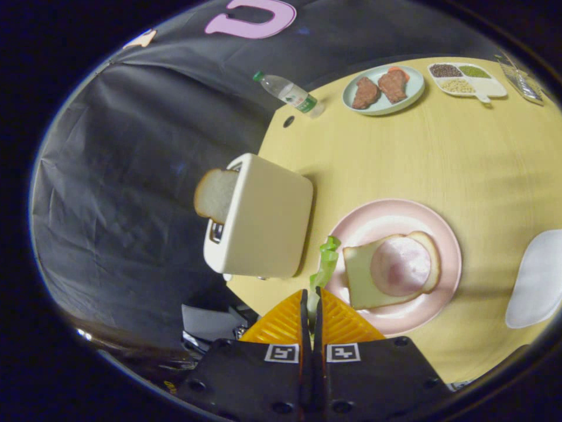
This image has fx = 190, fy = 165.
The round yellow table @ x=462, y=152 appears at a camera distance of 17 cm.
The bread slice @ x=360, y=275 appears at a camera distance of 23 cm.
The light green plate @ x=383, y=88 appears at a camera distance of 29 cm.
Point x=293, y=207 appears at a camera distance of 34 cm.
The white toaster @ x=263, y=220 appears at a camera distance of 31 cm.
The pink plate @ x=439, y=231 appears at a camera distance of 17 cm.
